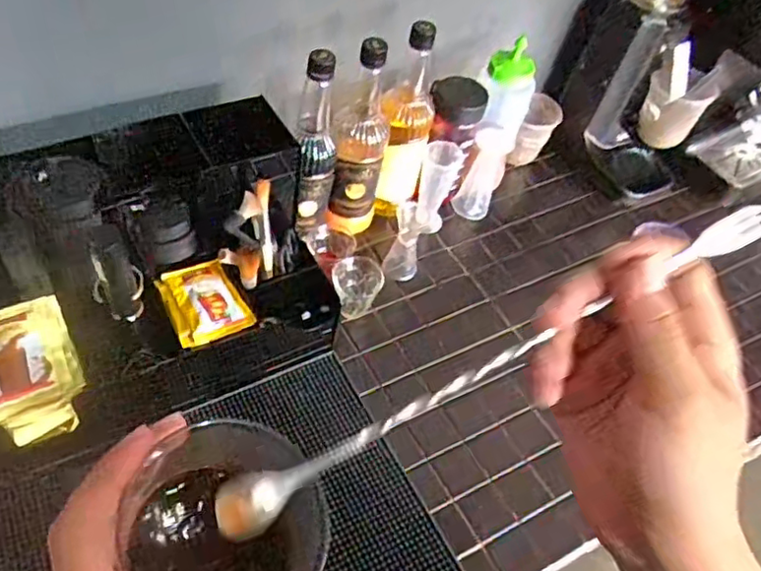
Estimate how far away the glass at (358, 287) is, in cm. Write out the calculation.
Edge pixels: (355, 255), (355, 319)
Physical span ≈ 8.1 cm
Apparent span = 319 - 255 = 64 px
Focal length ≈ 620 px
Distance from the camera = focal length × physical span / apparent span = 620 × 8.1 / 64 = 78.5 cm
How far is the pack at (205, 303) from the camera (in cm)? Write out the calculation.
Edge pixels: (189, 266), (220, 339)
Physical span ≈ 8.6 cm
Apparent span = √((220 - 189)² + (339 - 266)²) = 79 px
Distance from the camera = focal length × physical span / apparent span = 620 × 8.6 / 79 = 67.5 cm
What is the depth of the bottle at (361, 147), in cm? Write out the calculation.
Edge pixels: (370, 36), (355, 235)
Physical span ≈ 25.5 cm
Apparent span = √((370 - 355)² + (235 - 36)²) = 200 px
Distance from the camera = focal length × physical span / apparent span = 620 × 25.5 / 200 = 79.0 cm
